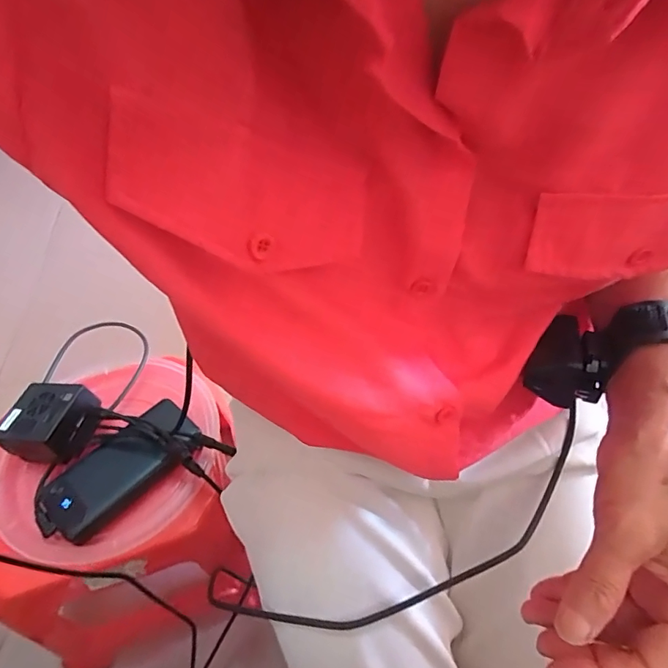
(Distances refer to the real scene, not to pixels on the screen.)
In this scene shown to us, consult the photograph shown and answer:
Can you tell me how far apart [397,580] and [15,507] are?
39.4 cm

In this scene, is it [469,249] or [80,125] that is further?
[469,249]

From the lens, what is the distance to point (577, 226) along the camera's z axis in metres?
0.212

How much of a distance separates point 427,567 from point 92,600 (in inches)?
16.59

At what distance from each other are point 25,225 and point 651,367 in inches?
42.03

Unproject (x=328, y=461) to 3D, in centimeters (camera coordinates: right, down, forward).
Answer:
(-0.4, 9.9, 34.7)

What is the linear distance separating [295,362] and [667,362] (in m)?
0.192

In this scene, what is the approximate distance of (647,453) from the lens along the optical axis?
0.201m

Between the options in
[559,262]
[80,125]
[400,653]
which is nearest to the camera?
[80,125]

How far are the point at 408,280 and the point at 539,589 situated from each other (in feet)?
0.592

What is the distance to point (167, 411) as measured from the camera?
0.514 meters

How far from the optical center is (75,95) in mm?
141

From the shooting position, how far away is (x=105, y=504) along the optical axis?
0.446m

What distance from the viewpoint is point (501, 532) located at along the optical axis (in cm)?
34.2

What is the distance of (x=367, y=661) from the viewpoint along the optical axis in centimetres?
29.8

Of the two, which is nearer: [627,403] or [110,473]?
[627,403]

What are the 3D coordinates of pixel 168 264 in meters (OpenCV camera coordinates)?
(-0.065, -0.027, 0.174)

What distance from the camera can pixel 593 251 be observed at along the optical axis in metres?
0.217

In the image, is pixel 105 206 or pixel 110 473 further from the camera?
pixel 110 473

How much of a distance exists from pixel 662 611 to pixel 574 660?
0.044m

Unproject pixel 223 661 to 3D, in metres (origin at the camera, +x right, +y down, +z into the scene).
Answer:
(-0.147, 0.437, 0.593)

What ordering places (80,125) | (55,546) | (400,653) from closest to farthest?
(80,125) < (400,653) < (55,546)

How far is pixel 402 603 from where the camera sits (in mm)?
306
